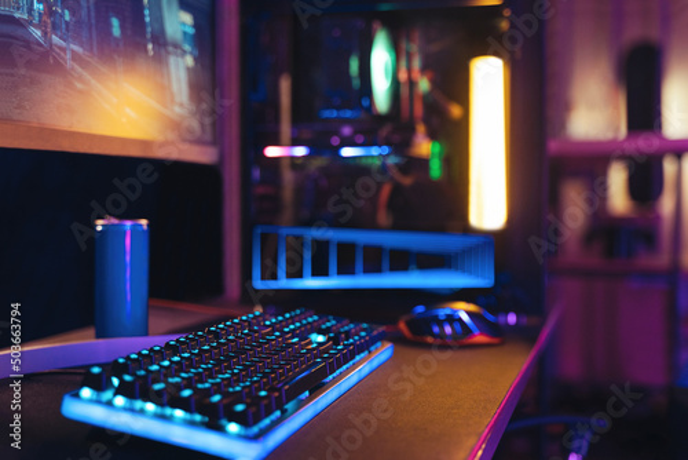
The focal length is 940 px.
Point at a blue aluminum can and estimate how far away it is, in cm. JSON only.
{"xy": [121, 278], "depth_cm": 109.6}
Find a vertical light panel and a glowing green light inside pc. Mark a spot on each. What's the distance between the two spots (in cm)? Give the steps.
Vertical light panel: pixel (487, 143), depth ≈ 128.0 cm
Glowing green light inside pc: pixel (383, 70), depth ≈ 134.7 cm
Offset across the image ≈ 17.7 cm
Depth offset = 134.7 - 128.0 = 6.7 cm
Total distance = √(offset across the image² + depth offset²) = √(17.7² + 6.7²) = 18.9 cm
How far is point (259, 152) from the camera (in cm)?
138.0
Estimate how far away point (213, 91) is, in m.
1.390
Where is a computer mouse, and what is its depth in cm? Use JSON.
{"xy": [452, 325], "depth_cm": 110.6}
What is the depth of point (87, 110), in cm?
114.2
